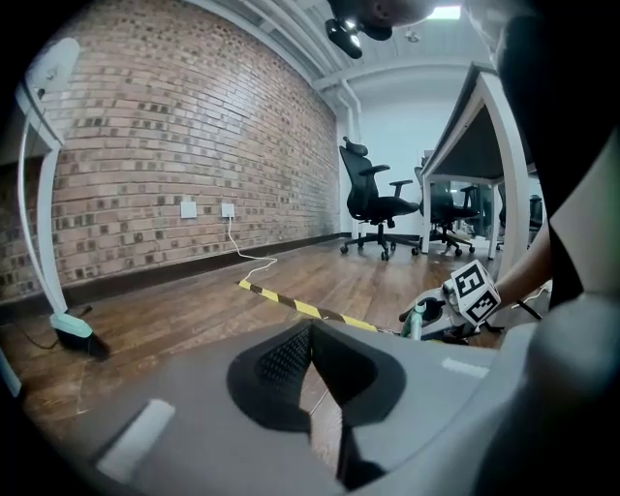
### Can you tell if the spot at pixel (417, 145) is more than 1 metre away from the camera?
Yes

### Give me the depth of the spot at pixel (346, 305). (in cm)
45.5 centimetres

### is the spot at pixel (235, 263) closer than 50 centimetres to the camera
No

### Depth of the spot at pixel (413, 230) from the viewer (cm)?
188.6 centimetres

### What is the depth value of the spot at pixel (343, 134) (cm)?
220.4 centimetres

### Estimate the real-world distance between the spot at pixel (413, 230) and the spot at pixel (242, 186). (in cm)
223.4 centimetres

